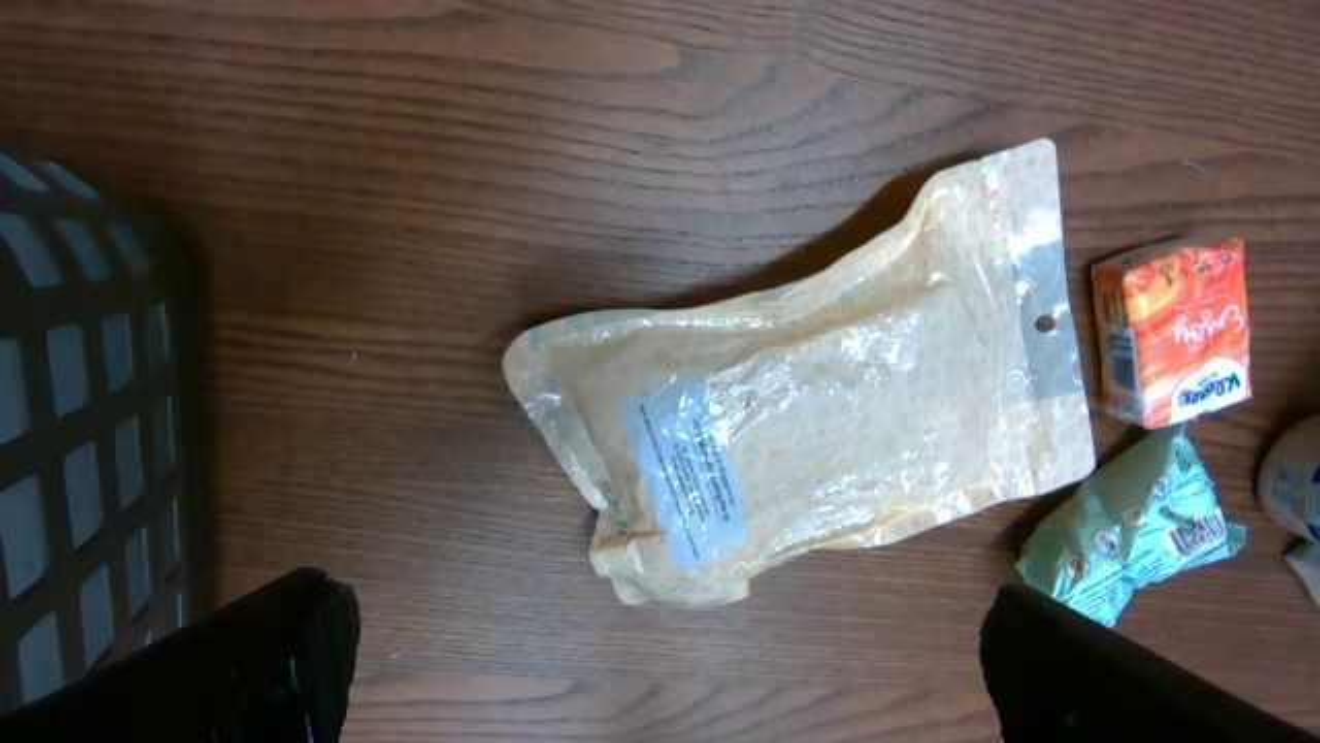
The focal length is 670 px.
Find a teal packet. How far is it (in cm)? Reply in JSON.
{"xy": [1139, 527], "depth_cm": 29.5}
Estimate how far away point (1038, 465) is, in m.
0.301
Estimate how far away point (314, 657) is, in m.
0.088
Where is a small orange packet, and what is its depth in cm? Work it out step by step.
Pixel: (1170, 287)
Edges: (1166, 244), (1180, 419)
Size in the image = sqrt((1180 - 1166)^2 + (419 - 244)^2) = 176 px
Actual size ≈ 7.6 cm
Depth = focal length * actual size / size in the image = 670 * 7.6 / 176 = 28.9 cm
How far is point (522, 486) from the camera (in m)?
0.293
